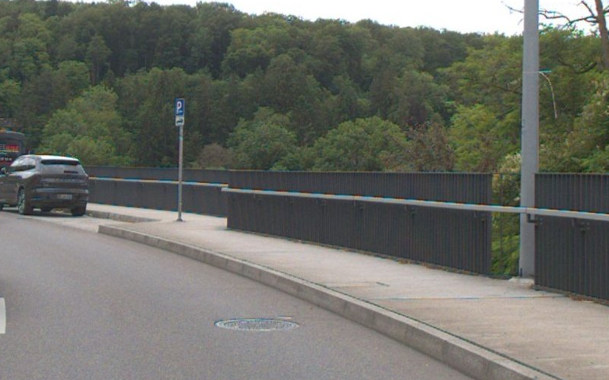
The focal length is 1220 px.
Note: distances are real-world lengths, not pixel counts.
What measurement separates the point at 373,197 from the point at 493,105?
808 cm

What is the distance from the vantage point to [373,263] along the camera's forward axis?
17.7 metres

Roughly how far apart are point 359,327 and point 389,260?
6572mm

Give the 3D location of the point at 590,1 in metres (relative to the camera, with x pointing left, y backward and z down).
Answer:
(-5.96, -25.73, -3.74)

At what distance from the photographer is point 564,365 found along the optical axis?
8735 mm

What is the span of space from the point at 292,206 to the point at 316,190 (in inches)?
53.4

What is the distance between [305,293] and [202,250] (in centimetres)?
606

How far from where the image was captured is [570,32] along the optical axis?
27.0m

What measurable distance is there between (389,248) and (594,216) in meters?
6.87

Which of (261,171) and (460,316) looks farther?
(261,171)

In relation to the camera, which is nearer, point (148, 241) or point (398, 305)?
point (398, 305)

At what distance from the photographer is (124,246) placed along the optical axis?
76.5 feet

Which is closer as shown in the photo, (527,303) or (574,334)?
(574,334)

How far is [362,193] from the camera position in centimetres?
2092

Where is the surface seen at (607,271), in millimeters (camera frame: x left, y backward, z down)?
(-3193, -13093, 819)

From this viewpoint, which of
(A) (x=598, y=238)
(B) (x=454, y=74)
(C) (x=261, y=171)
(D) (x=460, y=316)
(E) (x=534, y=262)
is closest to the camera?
(D) (x=460, y=316)

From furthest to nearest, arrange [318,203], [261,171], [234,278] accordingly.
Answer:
[261,171] → [318,203] → [234,278]

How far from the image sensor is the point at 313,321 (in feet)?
41.0

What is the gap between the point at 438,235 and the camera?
17.7 metres

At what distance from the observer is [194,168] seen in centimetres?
3726

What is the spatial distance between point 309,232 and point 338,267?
252 inches

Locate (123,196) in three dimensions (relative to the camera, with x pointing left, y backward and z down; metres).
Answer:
(6.29, -42.12, 0.22)

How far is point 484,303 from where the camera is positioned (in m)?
12.5
